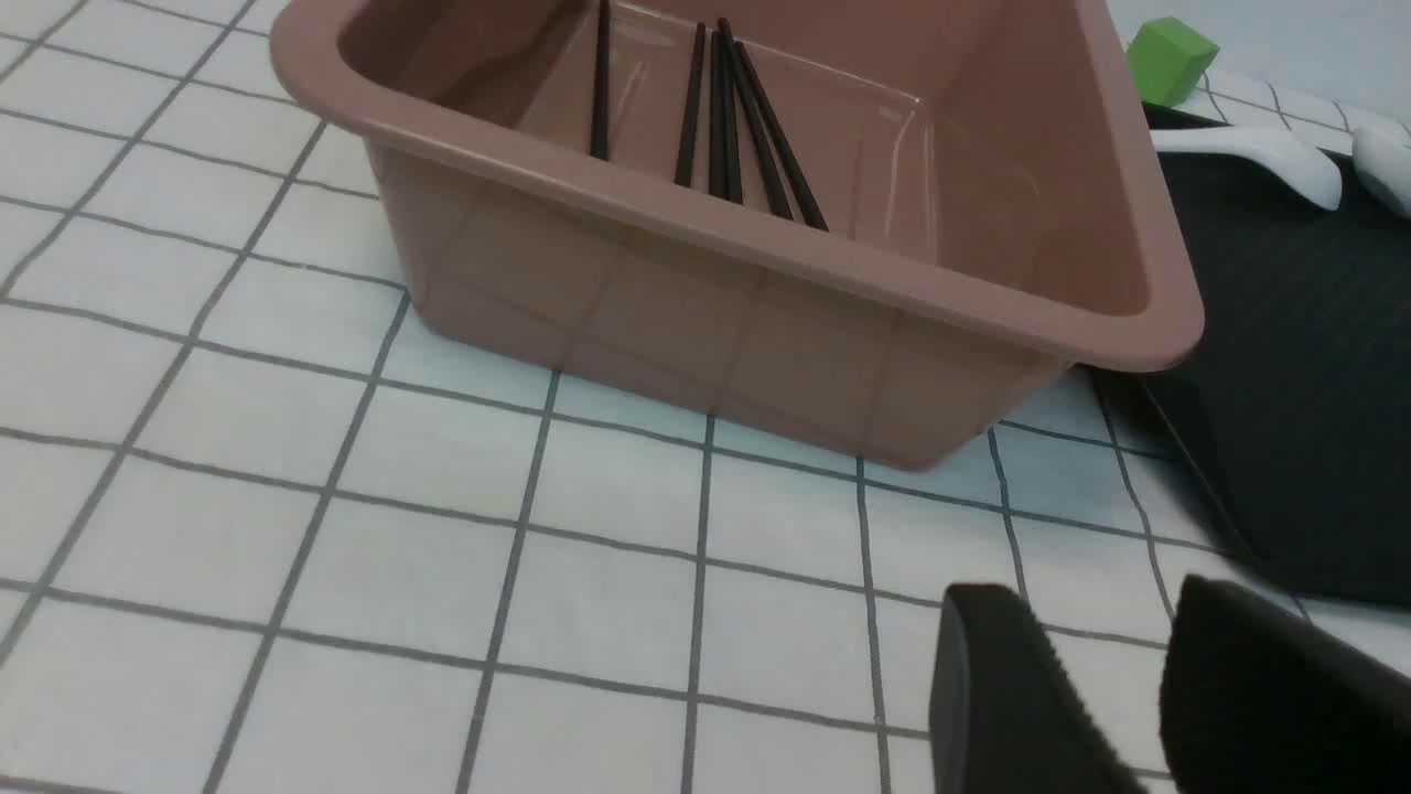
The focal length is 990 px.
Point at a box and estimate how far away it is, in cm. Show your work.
Position in the image: (771, 321)
Opposite edges: (394, 234), (1180, 234)
Apparent size = 1180 - 394 = 786 px
Physical size ~ 19.7 cm
Distance = focal length * physical size / apparent size = 990 * 19.7 / 786 = 24.8 cm
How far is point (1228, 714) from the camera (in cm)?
10.5
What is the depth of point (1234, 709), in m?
0.104
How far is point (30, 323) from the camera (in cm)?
25.4
